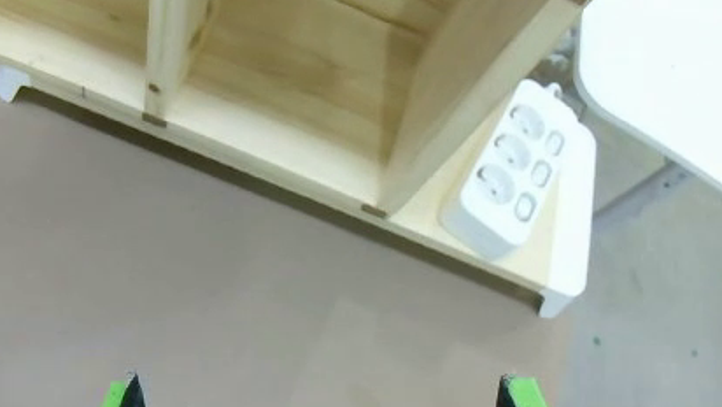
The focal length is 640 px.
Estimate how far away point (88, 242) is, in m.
0.501
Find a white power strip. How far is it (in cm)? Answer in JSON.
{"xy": [491, 213], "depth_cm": 50.0}
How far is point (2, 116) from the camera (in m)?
0.521
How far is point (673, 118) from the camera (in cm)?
77.5
